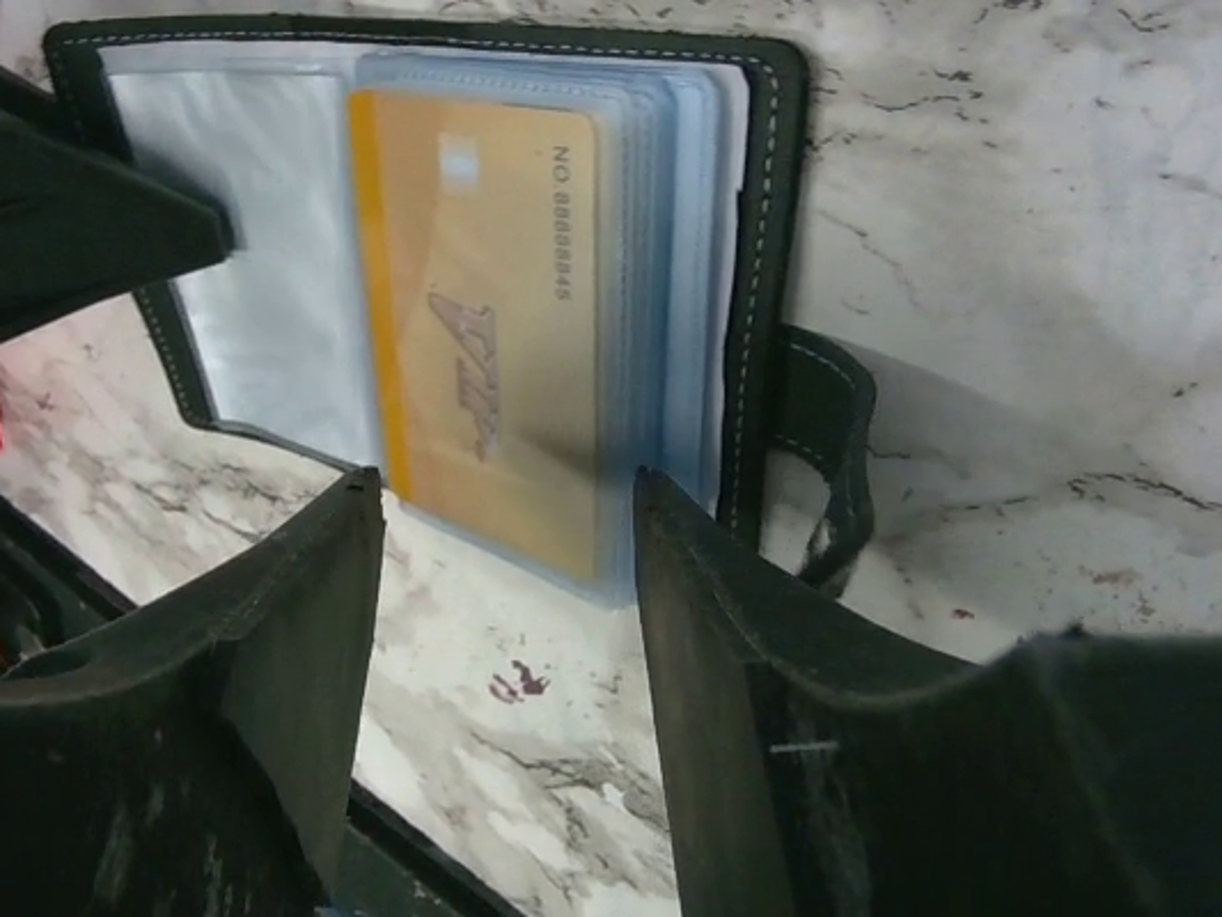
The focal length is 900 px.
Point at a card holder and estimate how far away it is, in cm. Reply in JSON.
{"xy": [262, 113], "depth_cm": 17.9}
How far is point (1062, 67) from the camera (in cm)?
10.7
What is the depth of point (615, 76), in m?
0.13
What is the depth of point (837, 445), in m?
0.14
